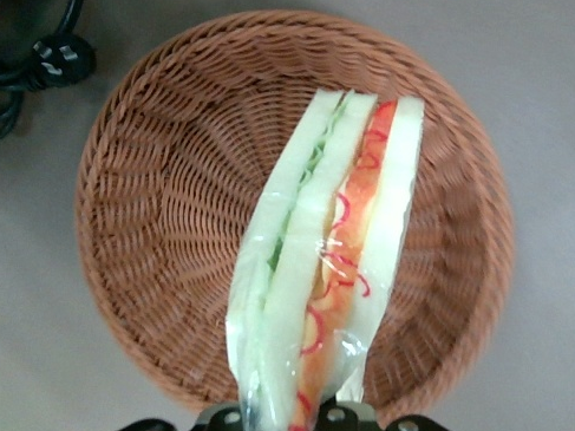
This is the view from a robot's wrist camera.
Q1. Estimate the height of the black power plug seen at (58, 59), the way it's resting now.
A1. Roughly 3.6cm.

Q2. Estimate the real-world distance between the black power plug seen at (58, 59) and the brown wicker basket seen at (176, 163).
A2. Roughly 10.7cm.

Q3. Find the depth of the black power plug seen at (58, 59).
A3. Roughly 32.1cm.

